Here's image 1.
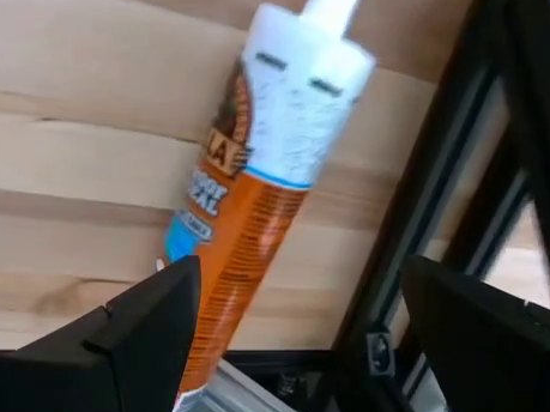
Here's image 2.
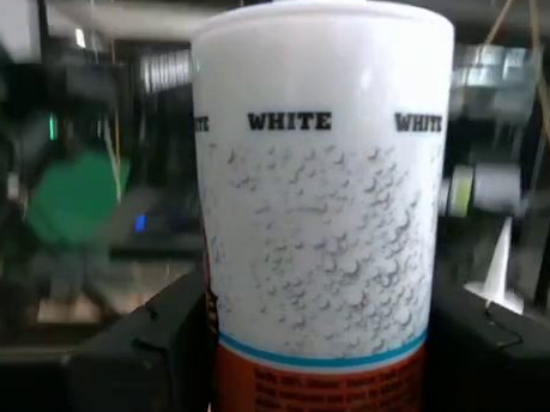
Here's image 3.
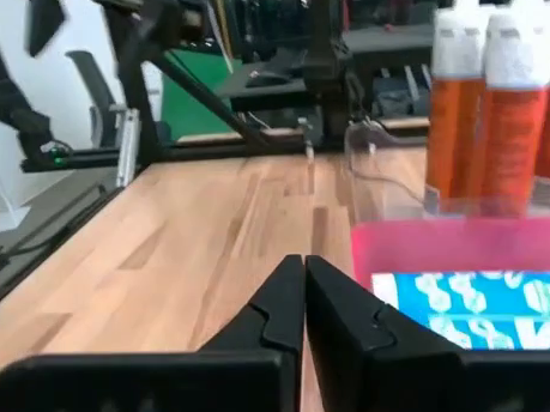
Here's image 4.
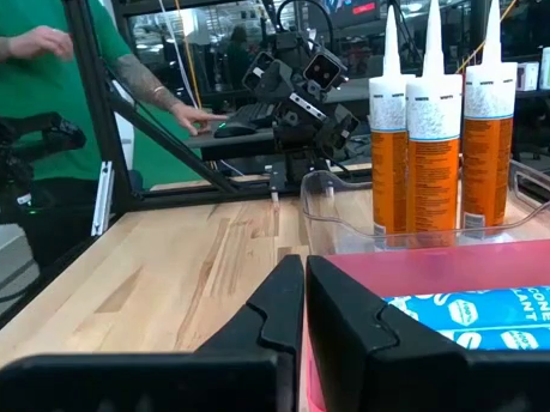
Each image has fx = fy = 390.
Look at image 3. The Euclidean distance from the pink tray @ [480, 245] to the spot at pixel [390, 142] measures 416 millimeters.
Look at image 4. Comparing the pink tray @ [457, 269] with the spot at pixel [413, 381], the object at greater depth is the pink tray @ [457, 269].
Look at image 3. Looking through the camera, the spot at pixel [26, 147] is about 744 millimeters away.
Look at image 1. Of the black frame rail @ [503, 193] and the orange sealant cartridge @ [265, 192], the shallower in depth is the orange sealant cartridge.
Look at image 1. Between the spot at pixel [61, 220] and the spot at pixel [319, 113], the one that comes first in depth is the spot at pixel [319, 113].
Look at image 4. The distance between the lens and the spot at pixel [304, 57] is 618 millimeters.
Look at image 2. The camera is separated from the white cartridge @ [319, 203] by 57 millimeters.
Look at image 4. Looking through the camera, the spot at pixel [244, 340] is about 61 millimeters away.
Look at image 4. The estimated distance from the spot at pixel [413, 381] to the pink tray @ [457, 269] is 347 millimeters.
